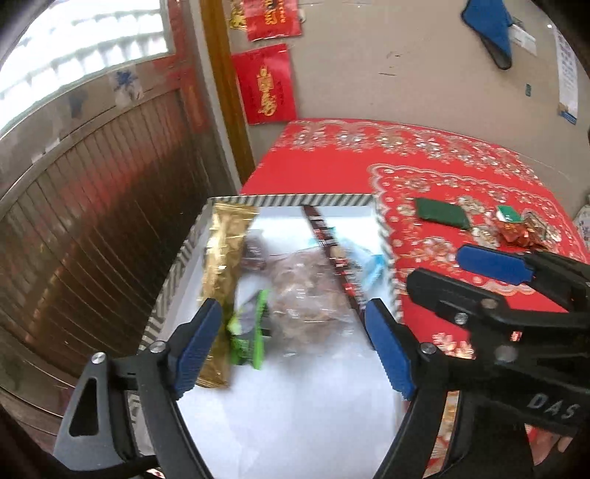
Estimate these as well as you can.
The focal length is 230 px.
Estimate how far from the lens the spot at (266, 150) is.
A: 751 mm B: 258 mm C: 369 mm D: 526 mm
A
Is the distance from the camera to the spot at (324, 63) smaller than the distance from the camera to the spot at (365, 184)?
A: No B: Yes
A
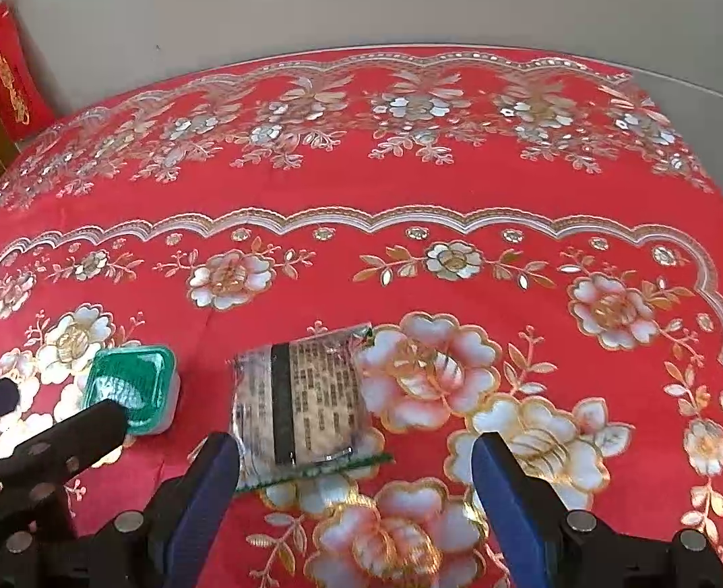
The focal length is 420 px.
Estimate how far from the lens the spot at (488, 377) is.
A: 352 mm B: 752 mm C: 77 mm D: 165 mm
D
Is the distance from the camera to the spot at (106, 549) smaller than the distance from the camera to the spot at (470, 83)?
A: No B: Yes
B
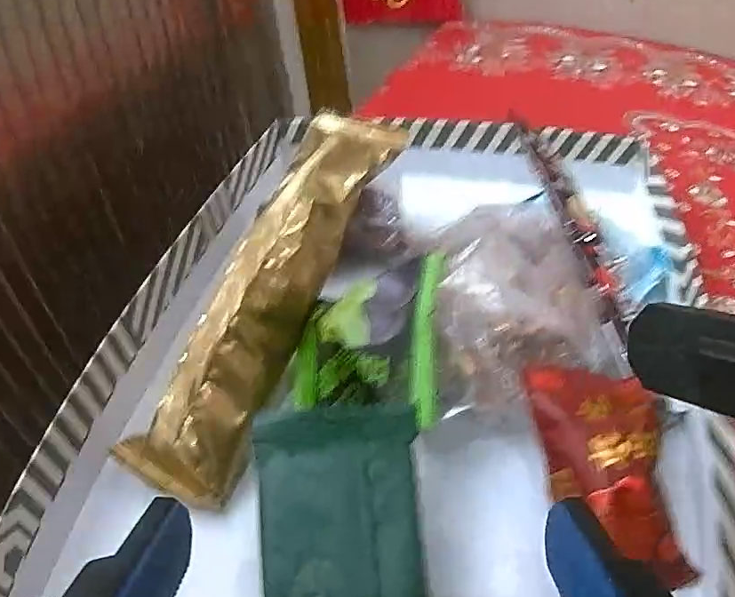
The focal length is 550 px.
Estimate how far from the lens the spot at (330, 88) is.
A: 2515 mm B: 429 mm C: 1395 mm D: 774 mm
D
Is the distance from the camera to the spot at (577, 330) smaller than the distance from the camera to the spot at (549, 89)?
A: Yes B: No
A
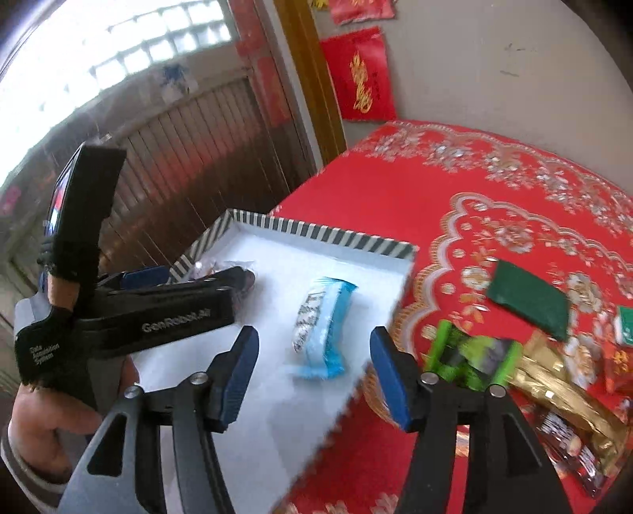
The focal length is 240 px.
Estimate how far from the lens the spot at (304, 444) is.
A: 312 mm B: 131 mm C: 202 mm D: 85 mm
B
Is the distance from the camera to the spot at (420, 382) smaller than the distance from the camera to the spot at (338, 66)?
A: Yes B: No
A
